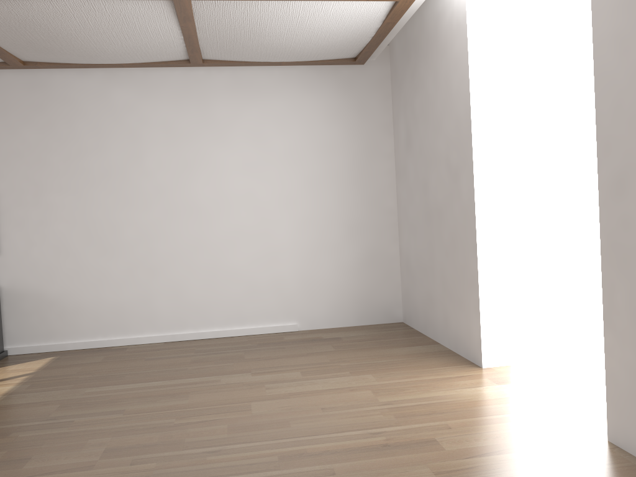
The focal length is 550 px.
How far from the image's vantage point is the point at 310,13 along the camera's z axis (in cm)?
358

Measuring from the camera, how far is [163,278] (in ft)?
16.0

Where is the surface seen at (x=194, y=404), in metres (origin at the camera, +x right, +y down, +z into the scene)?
(-0.70, 0.94, 3.13)

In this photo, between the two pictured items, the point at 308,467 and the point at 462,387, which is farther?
the point at 462,387

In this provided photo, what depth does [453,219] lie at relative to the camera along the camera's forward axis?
3.86m

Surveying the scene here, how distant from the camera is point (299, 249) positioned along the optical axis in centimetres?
505

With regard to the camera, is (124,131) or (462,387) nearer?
(462,387)

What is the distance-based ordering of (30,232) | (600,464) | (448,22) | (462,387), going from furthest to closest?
1. (30,232)
2. (448,22)
3. (462,387)
4. (600,464)

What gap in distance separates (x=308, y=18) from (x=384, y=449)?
271 centimetres

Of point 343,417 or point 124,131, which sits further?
point 124,131

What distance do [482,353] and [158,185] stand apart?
3.04 metres

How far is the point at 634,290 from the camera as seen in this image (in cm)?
213

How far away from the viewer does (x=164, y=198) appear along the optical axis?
15.9ft

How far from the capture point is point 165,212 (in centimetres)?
486

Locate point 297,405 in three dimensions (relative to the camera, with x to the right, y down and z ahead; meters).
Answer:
(-0.11, 0.91, 3.01)

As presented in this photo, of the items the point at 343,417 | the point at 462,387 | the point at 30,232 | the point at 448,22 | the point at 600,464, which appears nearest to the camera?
the point at 600,464

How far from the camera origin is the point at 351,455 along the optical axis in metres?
2.33

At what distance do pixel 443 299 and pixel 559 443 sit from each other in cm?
185

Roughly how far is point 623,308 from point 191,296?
3601 mm

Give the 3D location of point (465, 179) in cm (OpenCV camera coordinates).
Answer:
(97, -39, 362)

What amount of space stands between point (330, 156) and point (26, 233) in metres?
2.73

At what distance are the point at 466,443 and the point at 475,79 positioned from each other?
2.21 meters

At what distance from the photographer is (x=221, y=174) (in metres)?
4.93
